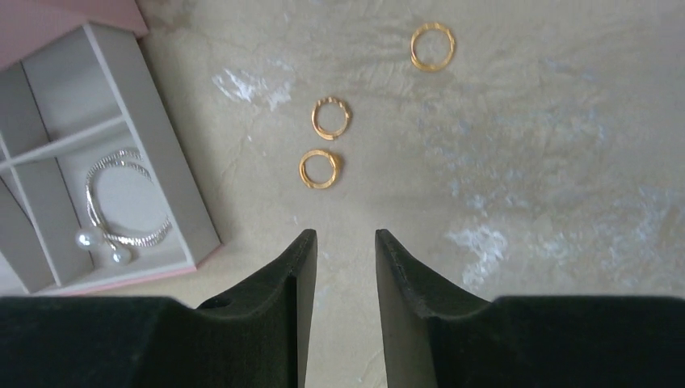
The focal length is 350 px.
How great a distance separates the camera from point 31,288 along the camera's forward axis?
0.735ft

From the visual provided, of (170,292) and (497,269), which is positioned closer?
(497,269)

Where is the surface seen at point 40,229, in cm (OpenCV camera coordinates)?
(-18.2, 1.7, 20.5)

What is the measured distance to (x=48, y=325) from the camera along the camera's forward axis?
3.2 centimetres

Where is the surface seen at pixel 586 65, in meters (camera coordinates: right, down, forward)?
(0.110, -0.062, 0.161)

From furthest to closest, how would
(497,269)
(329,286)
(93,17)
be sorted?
(329,286) > (497,269) > (93,17)

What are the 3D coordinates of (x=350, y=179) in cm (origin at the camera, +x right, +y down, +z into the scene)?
(0.1, -1.1, 19.5)

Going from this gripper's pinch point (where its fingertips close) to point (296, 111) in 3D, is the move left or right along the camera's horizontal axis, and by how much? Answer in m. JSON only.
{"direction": "left", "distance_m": 0.027}

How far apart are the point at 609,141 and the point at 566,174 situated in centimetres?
2.4

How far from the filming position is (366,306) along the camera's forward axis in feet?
0.70

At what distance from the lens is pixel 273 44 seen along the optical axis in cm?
18.3

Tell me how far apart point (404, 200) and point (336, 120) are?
5.7cm

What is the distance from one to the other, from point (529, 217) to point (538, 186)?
1.7cm

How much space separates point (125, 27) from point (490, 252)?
22.4 cm

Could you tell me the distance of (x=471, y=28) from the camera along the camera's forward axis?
6.50 inches

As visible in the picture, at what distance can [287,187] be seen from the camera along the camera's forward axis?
0.663 feet

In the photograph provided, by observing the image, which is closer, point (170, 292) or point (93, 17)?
point (93, 17)

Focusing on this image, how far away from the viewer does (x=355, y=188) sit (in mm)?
196

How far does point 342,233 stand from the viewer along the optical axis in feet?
0.67

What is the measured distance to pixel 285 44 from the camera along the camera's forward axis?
18.1 centimetres

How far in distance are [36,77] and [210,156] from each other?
0.353ft

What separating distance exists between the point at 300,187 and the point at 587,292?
0.17 m

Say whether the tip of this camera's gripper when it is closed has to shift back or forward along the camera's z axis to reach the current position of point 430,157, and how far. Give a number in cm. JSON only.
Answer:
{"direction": "forward", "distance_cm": 3.4}

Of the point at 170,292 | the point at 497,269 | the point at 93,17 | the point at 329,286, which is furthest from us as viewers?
the point at 170,292

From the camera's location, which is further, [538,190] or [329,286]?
[329,286]

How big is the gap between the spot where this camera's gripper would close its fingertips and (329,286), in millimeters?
76

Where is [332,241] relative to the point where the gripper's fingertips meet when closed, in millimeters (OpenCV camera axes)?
(-8, 9, 57)
